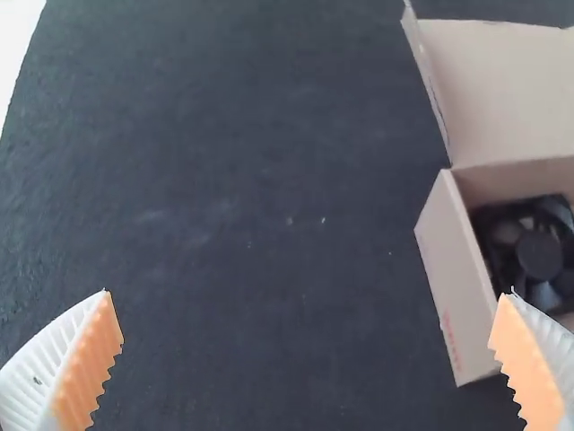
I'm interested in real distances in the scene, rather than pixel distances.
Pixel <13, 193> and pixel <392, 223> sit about 340 mm from each other.
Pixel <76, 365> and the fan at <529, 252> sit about 329 mm from each other.
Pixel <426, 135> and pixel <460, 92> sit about 107 mm from each other.
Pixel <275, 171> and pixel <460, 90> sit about 162 mm from each other.
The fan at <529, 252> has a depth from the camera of 341 mm.
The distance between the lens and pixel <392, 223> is 381 mm.
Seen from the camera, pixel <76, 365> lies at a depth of 97 mm.
